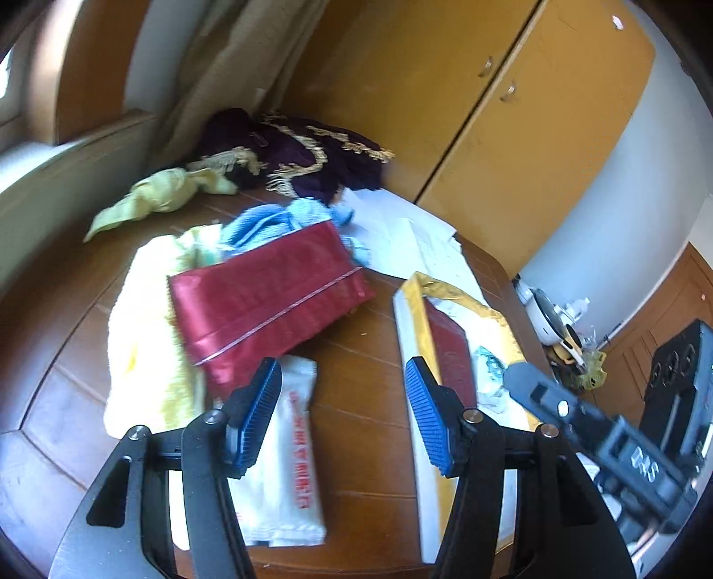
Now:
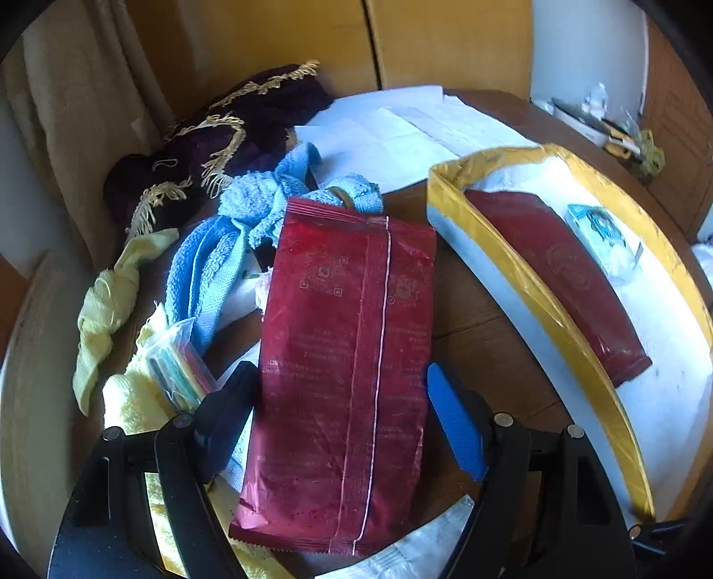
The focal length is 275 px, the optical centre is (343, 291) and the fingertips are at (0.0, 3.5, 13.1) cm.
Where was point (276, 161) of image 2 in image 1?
[327, 203]
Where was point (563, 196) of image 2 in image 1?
[481, 340]
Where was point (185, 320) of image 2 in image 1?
[232, 247]
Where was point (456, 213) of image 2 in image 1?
[411, 300]
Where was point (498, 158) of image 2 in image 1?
[457, 296]
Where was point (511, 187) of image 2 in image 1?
[452, 316]
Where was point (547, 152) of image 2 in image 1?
[491, 314]
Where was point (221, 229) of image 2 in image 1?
[284, 218]
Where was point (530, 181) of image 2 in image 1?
[466, 322]
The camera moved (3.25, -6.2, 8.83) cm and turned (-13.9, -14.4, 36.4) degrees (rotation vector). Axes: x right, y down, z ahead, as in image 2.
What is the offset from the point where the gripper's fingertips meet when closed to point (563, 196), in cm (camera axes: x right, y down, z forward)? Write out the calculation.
In image 1: (481, 340)
Lens distortion: too large to triangulate
Depth: about 18.5 cm
Right of the camera: about 20.8 cm
Down from the camera: about -9.0 cm
Offset = (right, down, depth) - fingertips = (20.8, -9.0, 18.5) - (0.0, 3.5, 13.1) = (20.8, -12.5, 5.4) cm
Between the fingers? no
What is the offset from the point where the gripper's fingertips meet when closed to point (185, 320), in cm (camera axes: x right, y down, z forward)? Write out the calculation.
In image 1: (232, 247)
Lens distortion: too large to triangulate
Depth: about 14.5 cm
Right of the camera: about -9.5 cm
Down from the camera: about 1.8 cm
Offset = (right, down, depth) - fingertips = (-9.5, 1.8, 14.5) - (0.0, 3.5, 13.1) = (-9.5, -1.7, 1.4) cm
Between the fingers? no
